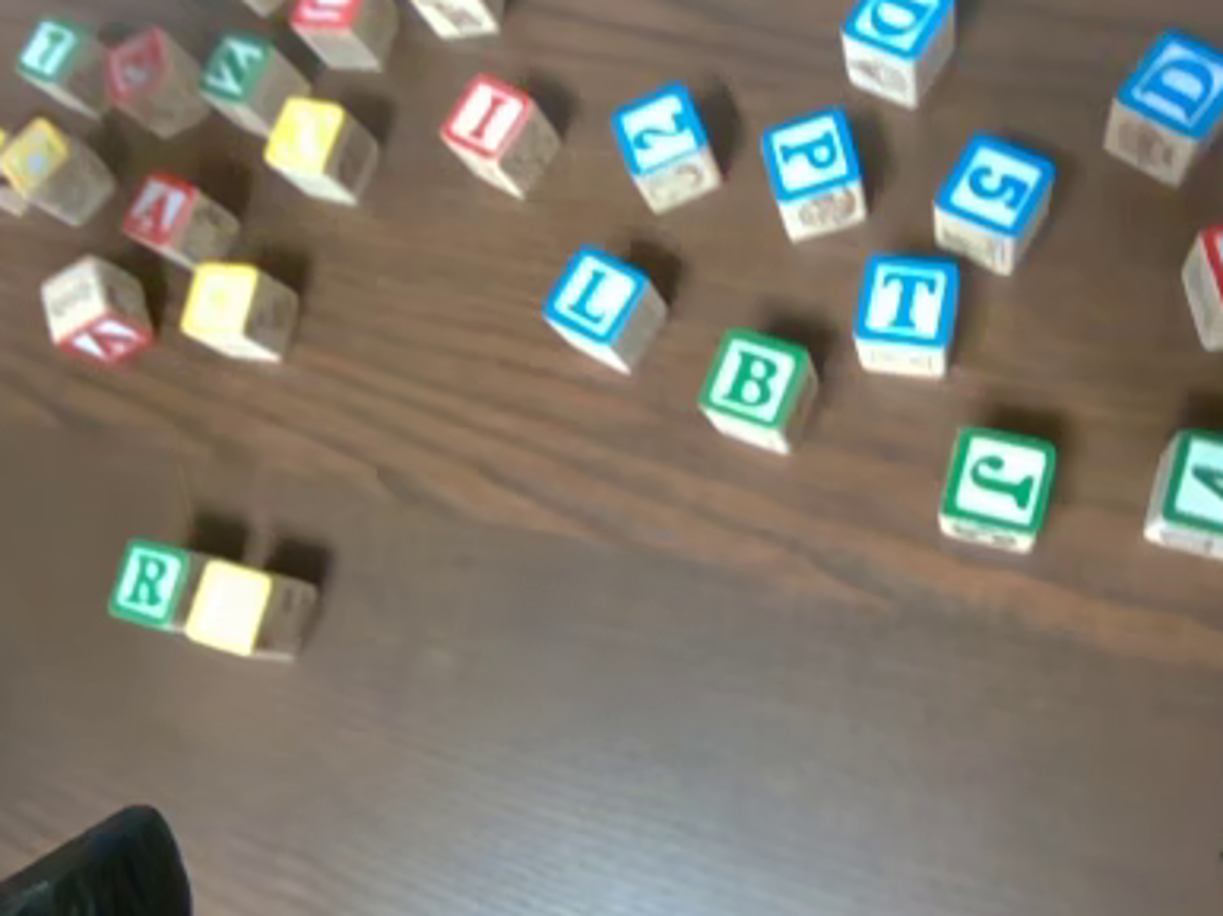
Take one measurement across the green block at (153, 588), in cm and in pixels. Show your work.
True size ≈ 3.1 cm
Edge pixels: (143, 625), (165, 546)
Size in the image = √((165 − 143)² + (625 − 546)²) = 82 px
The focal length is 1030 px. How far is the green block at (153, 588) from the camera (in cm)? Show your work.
Depth = focal length × true size ÷ size in the image = 1030 × 3.1 ÷ 82 = 38.9 cm
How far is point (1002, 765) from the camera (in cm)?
32.7
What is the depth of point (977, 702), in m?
0.333
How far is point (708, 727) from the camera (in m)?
0.354
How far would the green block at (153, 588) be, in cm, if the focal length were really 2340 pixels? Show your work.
Depth = focal length × true size ÷ size in the image = 2340 × 3.1 ÷ 82 = 88.5 cm
